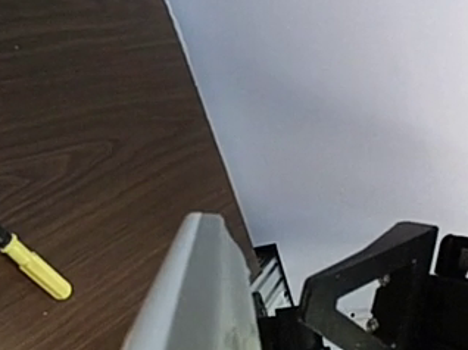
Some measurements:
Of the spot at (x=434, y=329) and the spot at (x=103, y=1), the spot at (x=434, y=329) is higher.
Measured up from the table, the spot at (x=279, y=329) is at 3 inches.
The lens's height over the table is 14 inches.
